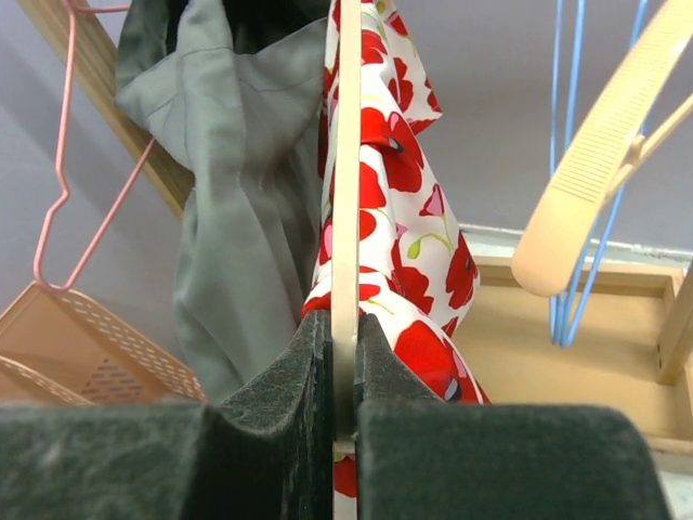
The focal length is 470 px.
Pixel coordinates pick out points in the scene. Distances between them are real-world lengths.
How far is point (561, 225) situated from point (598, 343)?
1.501 feet

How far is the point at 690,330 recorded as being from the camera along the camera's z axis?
44.1cm

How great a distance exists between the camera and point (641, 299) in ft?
1.95

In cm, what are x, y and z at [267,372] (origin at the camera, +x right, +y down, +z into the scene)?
(-1.6, 2.3, 9.5)

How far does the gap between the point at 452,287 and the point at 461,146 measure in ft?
1.30

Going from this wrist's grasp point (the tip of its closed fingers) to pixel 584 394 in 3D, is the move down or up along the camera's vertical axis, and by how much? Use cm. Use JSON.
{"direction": "down", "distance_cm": 13.9}

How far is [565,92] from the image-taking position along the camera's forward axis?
53.1 centimetres

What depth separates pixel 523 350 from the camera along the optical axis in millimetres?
594

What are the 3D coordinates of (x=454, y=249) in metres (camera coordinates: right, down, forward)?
(0.070, -0.007, 0.303)

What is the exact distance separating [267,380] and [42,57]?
1.899ft

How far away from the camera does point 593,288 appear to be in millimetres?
616

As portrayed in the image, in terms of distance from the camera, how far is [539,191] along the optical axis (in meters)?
0.66

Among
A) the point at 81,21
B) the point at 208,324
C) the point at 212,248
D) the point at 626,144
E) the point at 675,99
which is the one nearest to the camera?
the point at 626,144

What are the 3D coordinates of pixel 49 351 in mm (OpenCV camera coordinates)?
(-327, 101, 524)

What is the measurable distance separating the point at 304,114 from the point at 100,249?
1.180ft

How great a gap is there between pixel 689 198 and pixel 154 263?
722 millimetres

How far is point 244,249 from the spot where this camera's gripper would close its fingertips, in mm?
125

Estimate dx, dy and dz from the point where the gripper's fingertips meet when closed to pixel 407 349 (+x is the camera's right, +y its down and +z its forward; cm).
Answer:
(2.1, 1.1, 1.4)

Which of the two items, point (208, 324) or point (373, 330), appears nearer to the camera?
point (373, 330)

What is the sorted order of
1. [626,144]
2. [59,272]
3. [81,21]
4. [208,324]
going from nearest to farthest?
[626,144] < [208,324] < [81,21] < [59,272]

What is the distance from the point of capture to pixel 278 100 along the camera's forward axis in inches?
14.74

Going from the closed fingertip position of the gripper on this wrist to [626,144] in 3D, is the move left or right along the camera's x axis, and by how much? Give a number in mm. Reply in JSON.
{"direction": "right", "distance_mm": 110}

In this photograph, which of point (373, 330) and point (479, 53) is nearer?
point (373, 330)

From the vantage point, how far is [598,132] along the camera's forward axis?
0.19 m

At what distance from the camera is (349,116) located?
13.9cm

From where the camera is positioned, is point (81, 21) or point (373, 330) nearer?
point (373, 330)

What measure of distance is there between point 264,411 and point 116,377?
61.6cm
